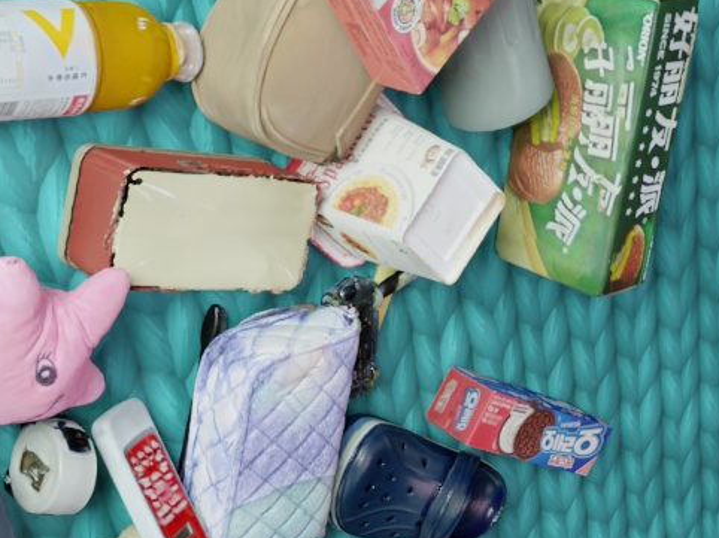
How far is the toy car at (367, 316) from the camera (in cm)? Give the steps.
Endpoints: (339, 280), (373, 385)
Physical size ~ 8.8 cm
Apparent size = sqrt((373 - 339)**2 + (385 - 280)**2) = 110 px
Focal length ~ 1370 px
Distance from the camera = focal length * physical size / apparent size = 1370 * 8.8 / 110 = 109.6 cm
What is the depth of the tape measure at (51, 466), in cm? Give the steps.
Endpoints: (52, 418), (51, 515)
Physical size ~ 6.6 cm
Apparent size = sqrt((52 - 51)**2 + (515 - 418)**2) = 97 px
Distance from the camera = focal length * physical size / apparent size = 1370 * 6.6 / 97 = 93.2 cm
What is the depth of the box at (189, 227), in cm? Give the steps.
Endpoints: (64, 211), (310, 232)
Physical size ~ 16.5 cm
Apparent size = sqrt((310 - 64)**2 + (232 - 211)**2) = 247 px
Distance from the camera = focal length * physical size / apparent size = 1370 * 16.5 / 247 = 91.5 cm
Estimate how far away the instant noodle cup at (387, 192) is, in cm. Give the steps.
Endpoints: (295, 162), (461, 275)
Physical size ~ 14.3 cm
Apparent size = sqrt((461 - 295)**2 + (275 - 162)**2) = 201 px
Distance from the camera = focal length * physical size / apparent size = 1370 * 14.3 / 201 = 97.5 cm
